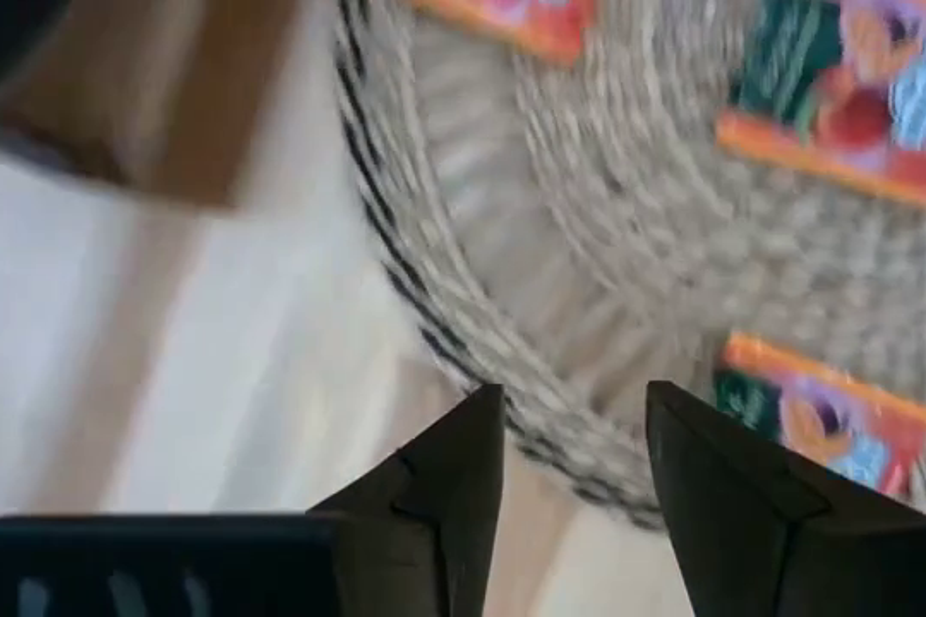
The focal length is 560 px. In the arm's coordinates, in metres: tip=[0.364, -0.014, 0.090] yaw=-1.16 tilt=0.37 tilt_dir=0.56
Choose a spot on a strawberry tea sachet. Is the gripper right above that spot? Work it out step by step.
Strawberry tea sachet: at (858, 86)
Spot straight below the gripper: (572, 371)
Error right in the image ≈ 0.092 m
Error up in the image ≈ 0.094 m
Image right, in the arm's axes = (cos(yaw), sin(yaw)) = (cos(-1.16), sin(-1.16)) = (0.399, -0.917)
Image up, in the arm's axes = (-sin(yaw), cos(yaw)) = (0.917, 0.399)
Move = error right × image right + error up × image up = 0.092 × (0.399, -0.917) + 0.094 × (0.917, 0.399) = (0.123, -0.047) m
Goal = tip + move = (0.364, -0.014) + (0.123, -0.047) = (0.487, -0.061) m
Distance to move = √(0.123² + (-0.047)²) = 0.132 m
Lined up (within 0.02 m)? 0.132 ≥ 0.02, so no
